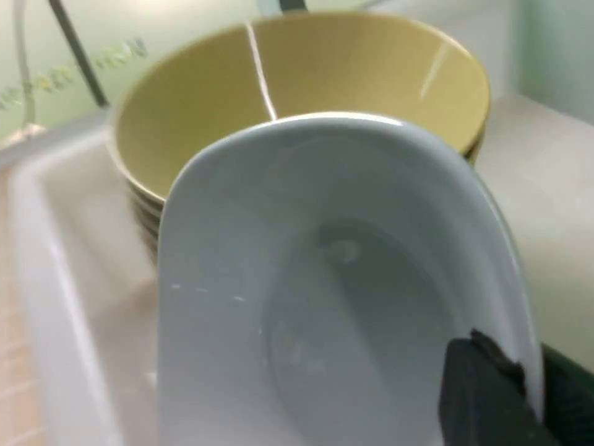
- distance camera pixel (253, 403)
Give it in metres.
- Approx. 0.174 m
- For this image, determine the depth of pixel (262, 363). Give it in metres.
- Approx. 0.176 m
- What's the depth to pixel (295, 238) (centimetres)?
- Approx. 16.6 cm
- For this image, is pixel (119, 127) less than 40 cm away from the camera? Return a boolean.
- True
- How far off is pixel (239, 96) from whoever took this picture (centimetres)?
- Approx. 40.5 cm
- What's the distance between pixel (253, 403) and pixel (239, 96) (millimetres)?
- Approx. 276 mm
